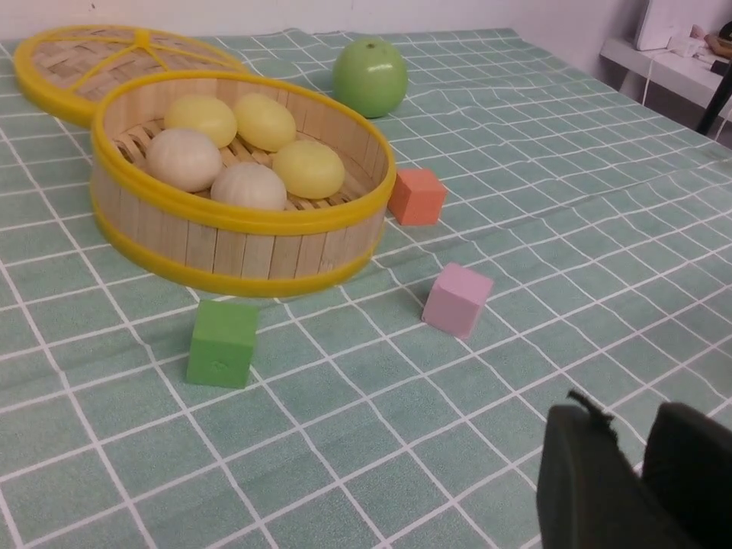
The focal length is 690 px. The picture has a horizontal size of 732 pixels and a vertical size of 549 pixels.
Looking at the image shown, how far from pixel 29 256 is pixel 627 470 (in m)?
0.429

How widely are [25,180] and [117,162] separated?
0.117 metres

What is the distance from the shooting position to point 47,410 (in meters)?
0.351

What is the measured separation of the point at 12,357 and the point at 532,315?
348 millimetres

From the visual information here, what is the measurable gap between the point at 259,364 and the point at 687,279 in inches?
16.10

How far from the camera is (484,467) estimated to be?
0.386m

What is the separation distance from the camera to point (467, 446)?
396 millimetres

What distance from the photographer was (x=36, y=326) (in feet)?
1.294

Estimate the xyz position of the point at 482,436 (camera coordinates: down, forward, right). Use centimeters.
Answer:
(9.5, 40.5, 6.8)

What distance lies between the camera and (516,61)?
3.470 feet

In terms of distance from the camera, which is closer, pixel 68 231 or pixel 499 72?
pixel 68 231

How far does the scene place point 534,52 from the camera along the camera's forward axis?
1.125 m

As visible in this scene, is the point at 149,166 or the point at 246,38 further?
the point at 246,38

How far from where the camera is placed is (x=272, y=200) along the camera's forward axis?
462mm

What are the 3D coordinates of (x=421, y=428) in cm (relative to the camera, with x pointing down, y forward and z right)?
(9.0, 39.9, 3.2)

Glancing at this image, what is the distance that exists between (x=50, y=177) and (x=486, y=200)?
0.376 meters

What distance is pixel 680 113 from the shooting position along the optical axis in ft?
4.638

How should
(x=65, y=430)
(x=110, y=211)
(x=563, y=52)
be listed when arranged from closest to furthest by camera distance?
1. (x=65, y=430)
2. (x=110, y=211)
3. (x=563, y=52)

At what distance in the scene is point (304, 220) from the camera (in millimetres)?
439

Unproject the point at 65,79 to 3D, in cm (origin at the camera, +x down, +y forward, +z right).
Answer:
(-17.1, 60.6, -26.4)

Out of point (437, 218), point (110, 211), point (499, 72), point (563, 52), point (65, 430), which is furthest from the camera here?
point (563, 52)

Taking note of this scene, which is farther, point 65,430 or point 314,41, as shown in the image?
point 314,41

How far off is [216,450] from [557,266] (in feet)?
1.125
